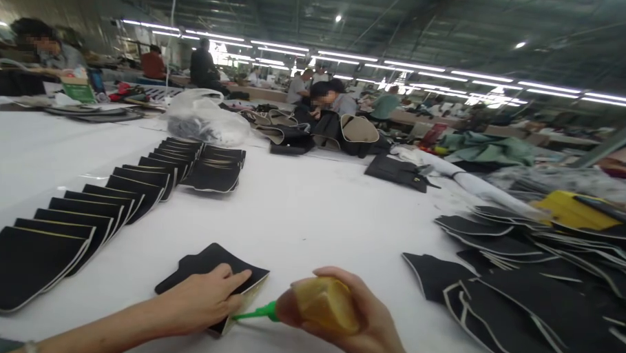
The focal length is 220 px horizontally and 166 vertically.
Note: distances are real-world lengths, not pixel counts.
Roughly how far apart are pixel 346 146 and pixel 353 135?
15.1 centimetres

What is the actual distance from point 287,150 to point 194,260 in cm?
68.3

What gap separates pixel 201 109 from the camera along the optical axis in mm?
770

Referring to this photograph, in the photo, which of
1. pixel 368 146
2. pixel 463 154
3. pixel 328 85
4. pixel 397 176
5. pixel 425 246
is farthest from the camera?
pixel 328 85

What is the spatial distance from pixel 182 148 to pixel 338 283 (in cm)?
64.6

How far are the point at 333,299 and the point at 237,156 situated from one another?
1.955ft

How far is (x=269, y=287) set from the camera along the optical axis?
298 millimetres

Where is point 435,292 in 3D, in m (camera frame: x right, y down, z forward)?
(0.200, 0.263, 0.398)

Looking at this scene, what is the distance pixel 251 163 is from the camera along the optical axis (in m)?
0.718

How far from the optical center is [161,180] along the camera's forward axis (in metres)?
0.416

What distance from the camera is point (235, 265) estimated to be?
0.296m

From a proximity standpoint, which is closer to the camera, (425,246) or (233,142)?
(425,246)

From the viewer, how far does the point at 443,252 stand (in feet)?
1.717

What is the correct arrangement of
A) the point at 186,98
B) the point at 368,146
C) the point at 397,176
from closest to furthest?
the point at 186,98, the point at 397,176, the point at 368,146

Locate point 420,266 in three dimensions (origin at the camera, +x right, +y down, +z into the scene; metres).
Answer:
(0.199, 0.233, 0.452)

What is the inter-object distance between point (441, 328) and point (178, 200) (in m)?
0.542

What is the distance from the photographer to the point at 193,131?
0.789 m

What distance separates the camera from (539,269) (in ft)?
1.661

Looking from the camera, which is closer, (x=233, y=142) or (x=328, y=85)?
(x=233, y=142)

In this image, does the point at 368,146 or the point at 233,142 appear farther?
the point at 368,146

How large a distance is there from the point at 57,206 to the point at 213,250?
0.289 m

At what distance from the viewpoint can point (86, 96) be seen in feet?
3.265

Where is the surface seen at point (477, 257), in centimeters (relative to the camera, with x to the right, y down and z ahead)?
(33.0, 22.8, 52.1)
